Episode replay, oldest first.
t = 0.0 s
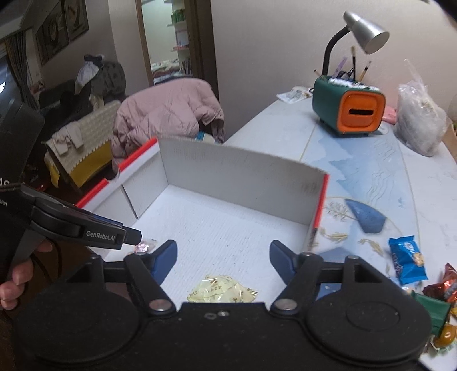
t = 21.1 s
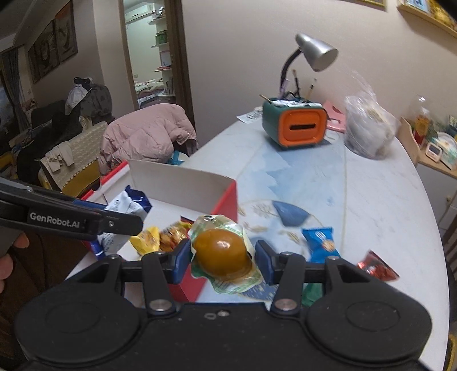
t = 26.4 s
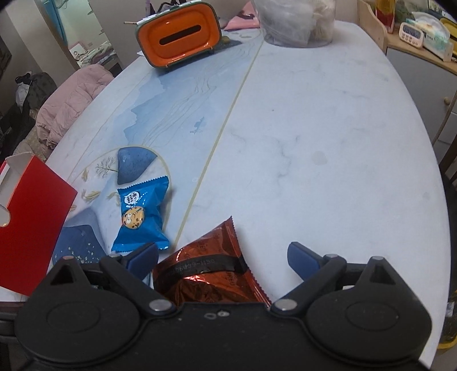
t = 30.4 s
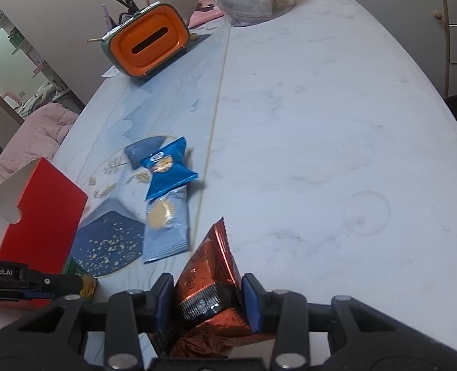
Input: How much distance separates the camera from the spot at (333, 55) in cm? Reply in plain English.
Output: I'd estimate 39.0 centimetres.
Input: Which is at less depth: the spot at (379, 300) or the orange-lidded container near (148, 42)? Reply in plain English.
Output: The spot at (379, 300).
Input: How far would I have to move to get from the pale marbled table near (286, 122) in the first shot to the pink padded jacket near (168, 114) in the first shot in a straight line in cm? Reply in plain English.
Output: About 52.5 centimetres, straight-line.
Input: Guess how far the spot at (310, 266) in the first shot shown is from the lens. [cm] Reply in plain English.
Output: About 7.9 centimetres.
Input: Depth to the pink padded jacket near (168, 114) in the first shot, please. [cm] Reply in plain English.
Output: Looks like 86.1 centimetres.
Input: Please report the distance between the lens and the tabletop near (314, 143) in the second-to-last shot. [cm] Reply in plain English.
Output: 23.4 centimetres.
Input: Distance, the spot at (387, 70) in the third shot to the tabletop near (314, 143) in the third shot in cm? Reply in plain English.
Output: Straight line: 30.0 centimetres.
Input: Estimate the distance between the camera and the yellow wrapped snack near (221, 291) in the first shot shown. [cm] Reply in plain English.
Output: It's 20.4 centimetres away.
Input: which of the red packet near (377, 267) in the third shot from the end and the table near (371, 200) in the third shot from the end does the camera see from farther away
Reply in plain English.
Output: My answer is the table.
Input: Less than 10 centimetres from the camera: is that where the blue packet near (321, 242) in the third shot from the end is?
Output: no
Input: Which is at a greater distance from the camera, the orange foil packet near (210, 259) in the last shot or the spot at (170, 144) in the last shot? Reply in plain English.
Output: The farther one is the spot at (170, 144) in the last shot.
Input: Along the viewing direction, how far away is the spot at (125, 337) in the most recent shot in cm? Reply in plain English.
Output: Estimated at 6.2 centimetres.
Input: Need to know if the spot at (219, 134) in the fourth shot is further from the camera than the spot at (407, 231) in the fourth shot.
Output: yes
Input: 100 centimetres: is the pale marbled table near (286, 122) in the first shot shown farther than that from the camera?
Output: no
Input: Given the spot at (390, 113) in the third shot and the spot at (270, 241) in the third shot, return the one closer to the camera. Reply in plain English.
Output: Should be the spot at (270, 241) in the third shot.
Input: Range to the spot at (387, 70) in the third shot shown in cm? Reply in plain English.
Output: 28.1 centimetres.
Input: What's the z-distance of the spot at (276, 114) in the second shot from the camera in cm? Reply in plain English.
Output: I'd estimate 59.0 centimetres.
